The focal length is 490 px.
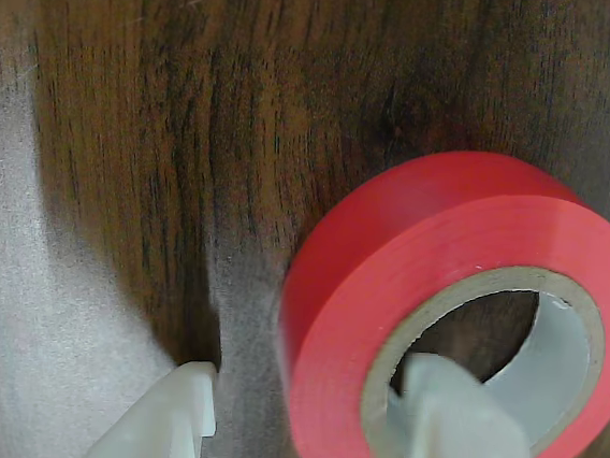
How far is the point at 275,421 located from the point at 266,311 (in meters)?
0.034

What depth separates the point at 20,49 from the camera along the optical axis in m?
0.064

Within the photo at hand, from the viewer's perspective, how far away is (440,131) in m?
0.082

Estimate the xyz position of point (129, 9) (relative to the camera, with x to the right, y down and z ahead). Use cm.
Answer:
(-2.6, -3.3, 6.5)

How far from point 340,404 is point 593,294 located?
0.162 ft

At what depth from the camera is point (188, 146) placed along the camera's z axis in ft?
0.252

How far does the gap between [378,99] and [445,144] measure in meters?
0.015

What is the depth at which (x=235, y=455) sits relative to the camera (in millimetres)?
114

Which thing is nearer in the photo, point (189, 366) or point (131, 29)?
point (131, 29)

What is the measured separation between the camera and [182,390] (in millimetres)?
88

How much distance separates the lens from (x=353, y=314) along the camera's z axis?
2.82 inches

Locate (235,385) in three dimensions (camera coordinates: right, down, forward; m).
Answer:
(-0.015, 0.034, 0.102)

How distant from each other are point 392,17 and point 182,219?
1.92 inches

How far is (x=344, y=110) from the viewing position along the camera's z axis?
78 mm

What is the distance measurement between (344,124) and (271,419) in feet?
0.232

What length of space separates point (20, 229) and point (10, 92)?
0.025 metres

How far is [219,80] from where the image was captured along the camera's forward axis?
0.073m

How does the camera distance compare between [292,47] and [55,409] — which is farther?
[55,409]

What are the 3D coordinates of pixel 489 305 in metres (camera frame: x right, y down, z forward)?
(0.041, 0.017, 0.102)

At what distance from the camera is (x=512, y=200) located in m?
0.067
